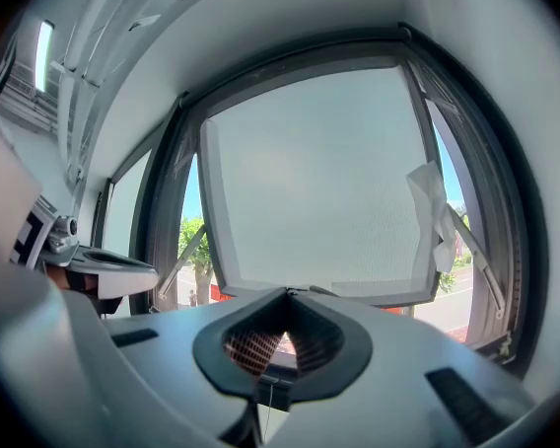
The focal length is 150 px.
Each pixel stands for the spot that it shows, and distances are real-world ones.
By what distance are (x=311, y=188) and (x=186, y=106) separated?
1.892 ft

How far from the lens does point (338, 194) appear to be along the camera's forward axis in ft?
1.325

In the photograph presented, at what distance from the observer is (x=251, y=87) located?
38.3cm

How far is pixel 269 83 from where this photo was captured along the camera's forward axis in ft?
1.228

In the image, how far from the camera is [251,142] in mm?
476

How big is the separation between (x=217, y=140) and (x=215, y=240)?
0.406 meters

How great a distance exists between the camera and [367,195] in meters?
0.374

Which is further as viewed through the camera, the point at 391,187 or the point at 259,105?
the point at 259,105

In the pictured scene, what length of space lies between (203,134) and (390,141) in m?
0.674

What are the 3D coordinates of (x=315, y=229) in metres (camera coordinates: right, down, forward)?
(0.110, 0.017, 0.445)

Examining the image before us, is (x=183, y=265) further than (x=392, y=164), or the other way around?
(x=183, y=265)

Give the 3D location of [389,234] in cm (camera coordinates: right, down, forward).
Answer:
(31.3, 3.4, 36.5)

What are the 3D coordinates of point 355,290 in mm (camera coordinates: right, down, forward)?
(239, 217, 427)

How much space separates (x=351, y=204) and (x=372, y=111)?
0.965 feet

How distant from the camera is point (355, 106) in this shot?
1.104 feet

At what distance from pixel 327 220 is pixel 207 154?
0.535m

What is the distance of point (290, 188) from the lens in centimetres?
45.4

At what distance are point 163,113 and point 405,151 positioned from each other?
105.3 centimetres

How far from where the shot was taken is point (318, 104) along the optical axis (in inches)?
14.72

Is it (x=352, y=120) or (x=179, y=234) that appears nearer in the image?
(x=352, y=120)

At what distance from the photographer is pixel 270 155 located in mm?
459
